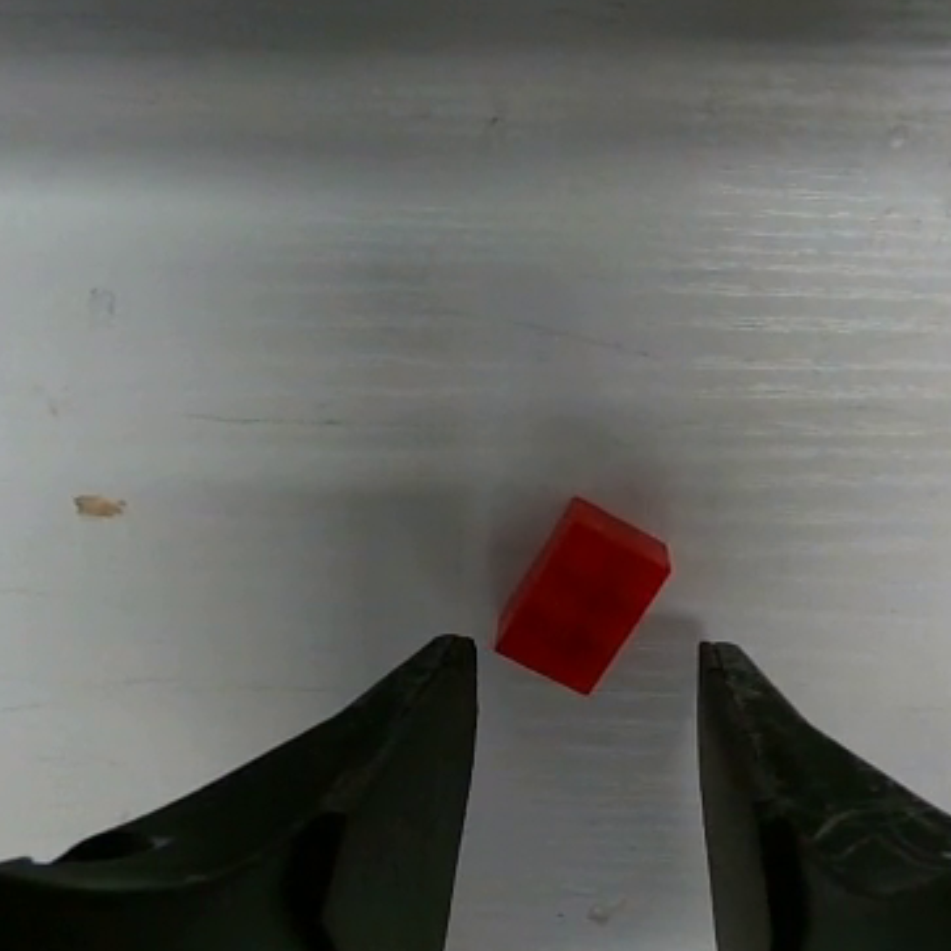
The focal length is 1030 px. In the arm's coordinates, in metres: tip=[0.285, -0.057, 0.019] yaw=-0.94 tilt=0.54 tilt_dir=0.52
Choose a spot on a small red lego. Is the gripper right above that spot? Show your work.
Small red lego: at (596, 577)
Where the gripper would land: (582, 658)
Error right in the picture: about 0.002 m
Error up in the picture: about 0.012 m
Picture right, in the arm's axes = (cos(yaw), sin(yaw)) = (cos(-0.94), sin(-0.94)) = (0.590, -0.808)
Picture up, in the arm's axes = (-sin(yaw), cos(yaw)) = (0.808, 0.590)
Move = error right * picture right + error up * picture up = 0.002 * (0.590, -0.808) + 0.012 * (0.808, 0.590) = (0.011, 0.005) m
Target = tip + move = (0.285, -0.057) + (0.011, 0.005) = (0.296, -0.052) m
Length of the move = sqrt(0.011^2 + 0.005^2) = 0.012 m
Lined up (within 0.02 m)? 0.012 < 0.02, so yes
